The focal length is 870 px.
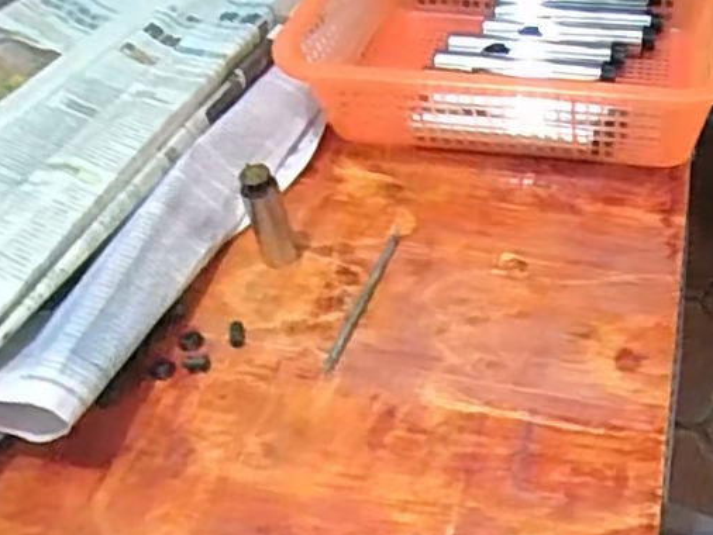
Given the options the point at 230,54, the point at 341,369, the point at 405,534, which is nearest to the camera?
the point at 405,534

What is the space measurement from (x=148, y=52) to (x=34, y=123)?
121 mm

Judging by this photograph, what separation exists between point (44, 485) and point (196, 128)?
0.806ft

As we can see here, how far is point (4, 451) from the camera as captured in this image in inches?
21.40

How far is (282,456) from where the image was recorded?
51.6 cm

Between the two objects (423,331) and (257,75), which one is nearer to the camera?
(423,331)

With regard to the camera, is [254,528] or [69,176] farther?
[69,176]

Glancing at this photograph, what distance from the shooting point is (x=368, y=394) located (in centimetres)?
53.0

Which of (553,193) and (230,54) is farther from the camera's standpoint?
(230,54)

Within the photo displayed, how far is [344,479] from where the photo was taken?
499 mm

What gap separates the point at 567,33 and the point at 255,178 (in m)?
0.307

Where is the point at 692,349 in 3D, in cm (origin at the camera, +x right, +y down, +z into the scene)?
(48.9, 12.3, 123.0)

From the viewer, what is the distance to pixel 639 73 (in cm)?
67.2

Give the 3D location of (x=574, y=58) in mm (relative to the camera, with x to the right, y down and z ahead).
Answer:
(175, -169, 674)

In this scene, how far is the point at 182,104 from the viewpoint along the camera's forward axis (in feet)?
2.088

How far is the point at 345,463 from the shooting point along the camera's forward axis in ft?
1.658

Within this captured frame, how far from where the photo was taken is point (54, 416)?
19.51 inches

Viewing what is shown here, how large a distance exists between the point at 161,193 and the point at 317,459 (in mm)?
206

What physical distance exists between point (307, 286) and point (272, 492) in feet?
0.468

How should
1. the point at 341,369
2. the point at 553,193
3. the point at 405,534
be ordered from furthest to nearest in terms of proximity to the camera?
the point at 553,193
the point at 341,369
the point at 405,534

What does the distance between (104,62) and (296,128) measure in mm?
160

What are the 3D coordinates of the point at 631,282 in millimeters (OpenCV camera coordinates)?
(179, 11, 550)

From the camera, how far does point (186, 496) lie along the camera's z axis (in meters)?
0.512
